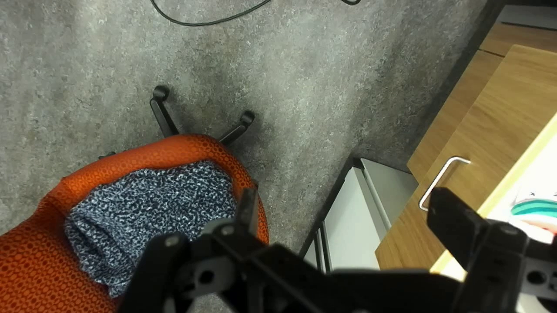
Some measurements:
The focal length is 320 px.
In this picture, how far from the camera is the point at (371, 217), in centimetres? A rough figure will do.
About 98 centimetres.

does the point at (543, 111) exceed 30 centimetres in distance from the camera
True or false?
true

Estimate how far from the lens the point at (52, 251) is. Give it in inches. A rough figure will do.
Maybe 30 inches.

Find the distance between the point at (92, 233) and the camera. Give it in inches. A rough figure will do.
Somewhere near 33 inches.

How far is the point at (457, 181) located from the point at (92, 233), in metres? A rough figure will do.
My estimate is 0.85 metres.

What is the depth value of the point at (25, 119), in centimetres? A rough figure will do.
Roughly 138 centimetres from the viewpoint.

